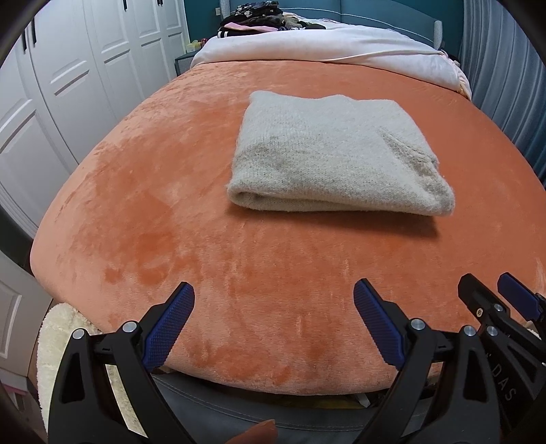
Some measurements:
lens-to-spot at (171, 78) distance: 1355 millimeters.
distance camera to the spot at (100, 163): 322 millimeters.
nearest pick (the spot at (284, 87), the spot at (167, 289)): The spot at (167, 289).
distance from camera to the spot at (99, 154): 343 millimeters.
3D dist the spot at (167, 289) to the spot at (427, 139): 532 millimeters.
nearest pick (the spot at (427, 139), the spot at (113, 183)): The spot at (113, 183).
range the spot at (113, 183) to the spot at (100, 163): 120 millimeters.
